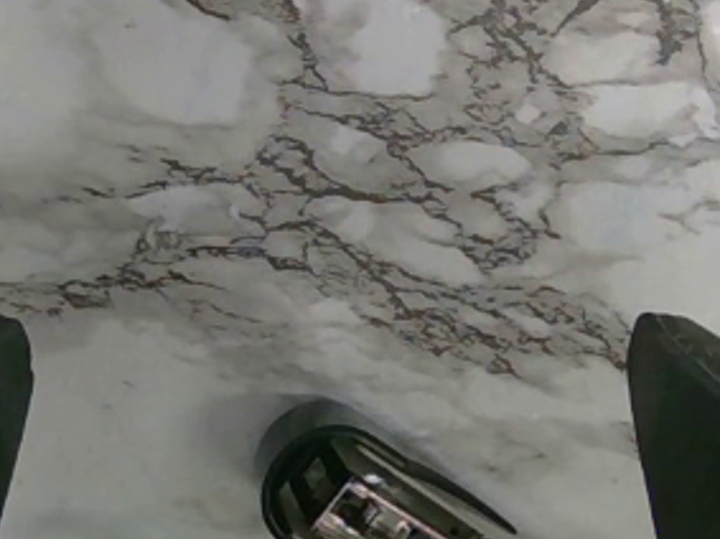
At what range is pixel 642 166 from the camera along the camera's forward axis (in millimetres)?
248

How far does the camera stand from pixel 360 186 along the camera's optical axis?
0.233 metres

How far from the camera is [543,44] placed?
0.235 metres

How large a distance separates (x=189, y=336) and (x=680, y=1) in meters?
0.130

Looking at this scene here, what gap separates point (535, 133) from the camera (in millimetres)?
239

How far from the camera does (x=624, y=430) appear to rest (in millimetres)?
263

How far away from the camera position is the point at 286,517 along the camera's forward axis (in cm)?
21.8

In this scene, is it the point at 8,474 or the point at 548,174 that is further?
the point at 548,174

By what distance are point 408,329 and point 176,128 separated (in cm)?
6.7

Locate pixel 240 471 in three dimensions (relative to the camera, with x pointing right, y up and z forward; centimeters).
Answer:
(-2.6, -4.3, 24.1)

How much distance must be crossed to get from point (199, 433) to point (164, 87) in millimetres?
73

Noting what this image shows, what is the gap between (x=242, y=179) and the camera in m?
0.226

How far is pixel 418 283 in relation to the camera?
241 mm

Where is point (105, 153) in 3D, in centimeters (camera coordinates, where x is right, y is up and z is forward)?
(-5.0, 2.3, 21.8)

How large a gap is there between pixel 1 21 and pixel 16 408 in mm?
92

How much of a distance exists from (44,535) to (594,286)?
0.430ft

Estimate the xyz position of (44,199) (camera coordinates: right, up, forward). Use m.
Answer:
(-0.062, 0.014, 0.218)

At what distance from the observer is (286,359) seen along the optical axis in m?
0.238
